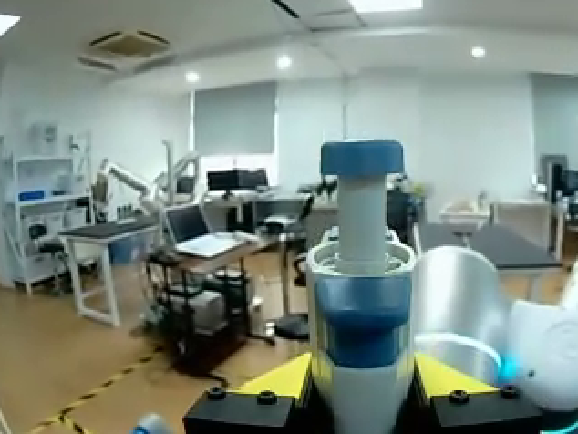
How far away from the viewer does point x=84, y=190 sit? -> Approximately 4.6 m.
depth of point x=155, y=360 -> Approximately 2.4 m.
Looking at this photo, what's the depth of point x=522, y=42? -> Approximately 3.2 m.
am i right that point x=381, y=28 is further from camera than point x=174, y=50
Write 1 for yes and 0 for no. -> 0
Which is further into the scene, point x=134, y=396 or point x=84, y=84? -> Point x=84, y=84.
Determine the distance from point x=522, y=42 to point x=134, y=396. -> Approximately 4.6 m.
